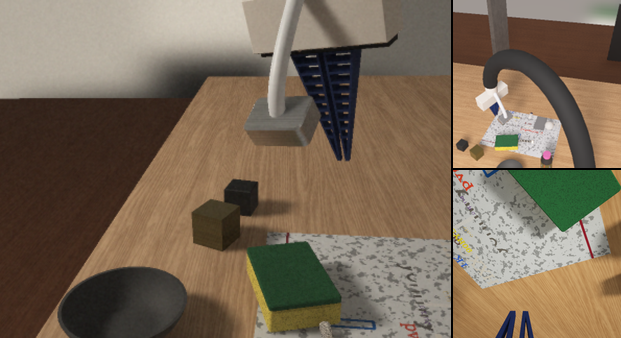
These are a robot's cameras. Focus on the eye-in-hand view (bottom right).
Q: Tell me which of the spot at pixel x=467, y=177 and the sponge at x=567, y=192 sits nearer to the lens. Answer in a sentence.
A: The sponge at x=567, y=192 sits closer.
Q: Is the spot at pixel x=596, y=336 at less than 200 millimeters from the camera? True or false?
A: false
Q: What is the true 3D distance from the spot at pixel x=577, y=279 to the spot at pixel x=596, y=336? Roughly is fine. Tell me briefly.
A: Looks like 187 millimeters.
